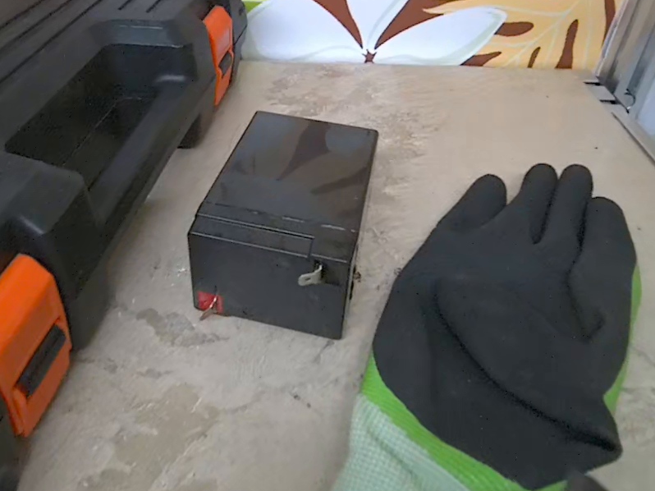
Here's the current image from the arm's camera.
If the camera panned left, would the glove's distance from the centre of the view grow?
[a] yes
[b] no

[a] yes

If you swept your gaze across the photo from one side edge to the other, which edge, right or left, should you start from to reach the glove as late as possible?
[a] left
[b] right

[a] left

